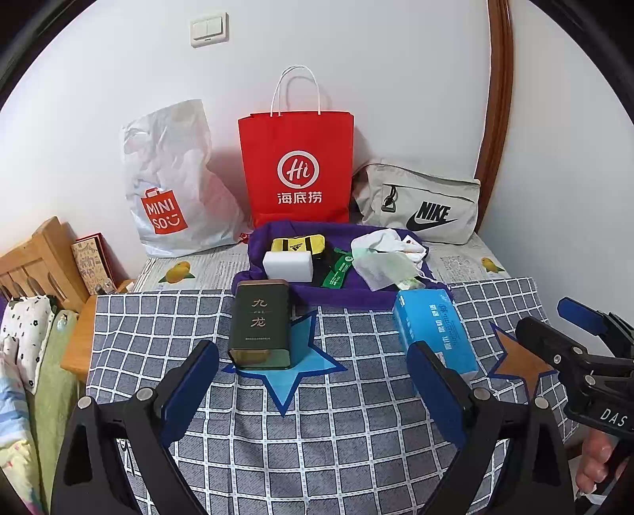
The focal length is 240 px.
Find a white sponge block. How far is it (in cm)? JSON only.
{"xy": [293, 267], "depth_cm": 41.4}
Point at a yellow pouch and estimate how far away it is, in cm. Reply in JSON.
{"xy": [313, 244], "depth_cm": 48.7}
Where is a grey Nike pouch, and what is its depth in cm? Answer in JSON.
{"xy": [392, 195], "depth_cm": 50.8}
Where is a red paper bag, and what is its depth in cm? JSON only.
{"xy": [296, 154], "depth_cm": 44.4}
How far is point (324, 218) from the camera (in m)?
0.547
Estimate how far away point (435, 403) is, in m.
0.077
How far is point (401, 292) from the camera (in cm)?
36.0
